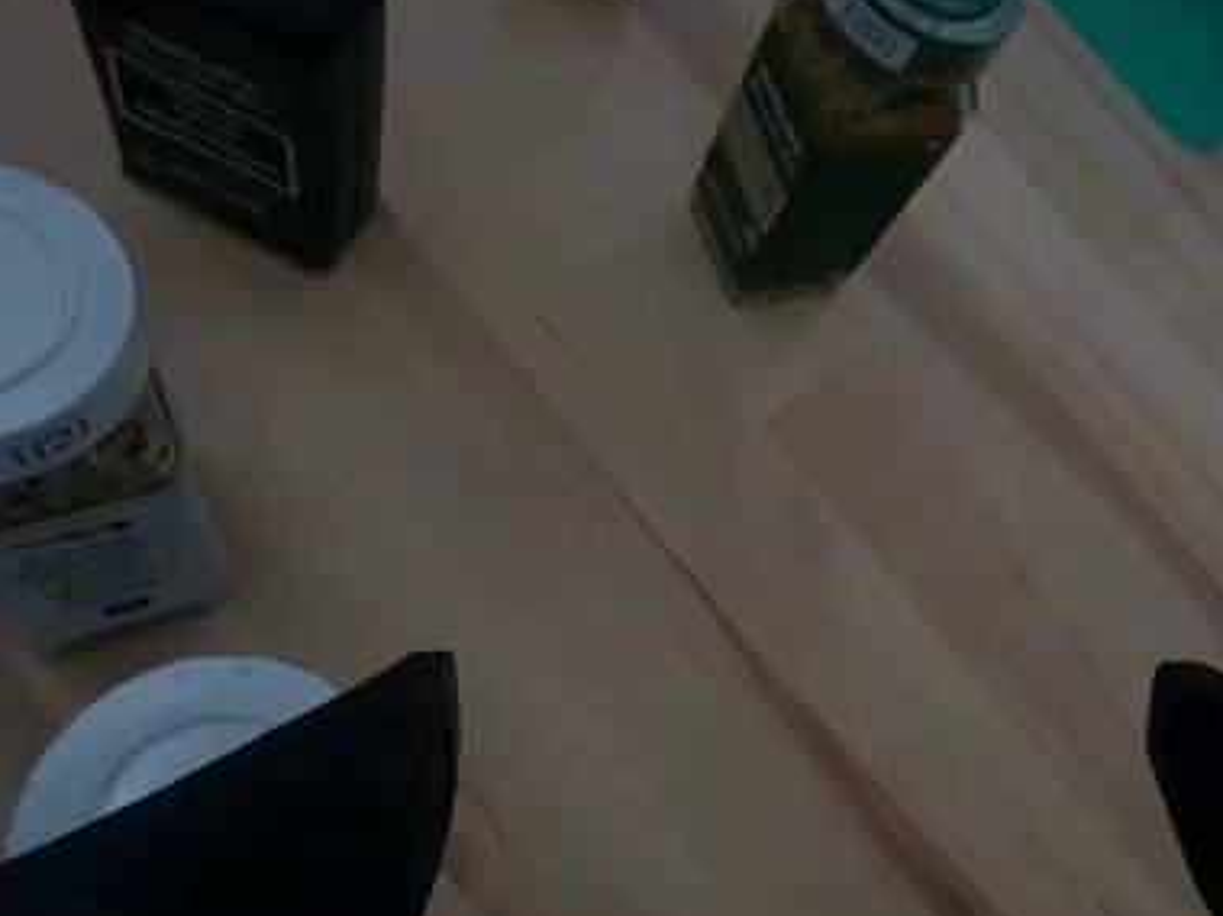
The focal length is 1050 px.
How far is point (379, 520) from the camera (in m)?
0.256
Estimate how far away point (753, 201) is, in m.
0.279
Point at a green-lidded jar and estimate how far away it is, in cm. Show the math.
Position in the image: (850, 111)
Edges: (754, 62), (944, 157)
Apparent span = √((944 - 754)² + (157 - 62)²) = 212 px
True span ≈ 5.2 cm
Depth = focal length × true span / apparent span = 1050 × 5.2 / 212 = 25.8 cm
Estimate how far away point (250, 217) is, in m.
0.260
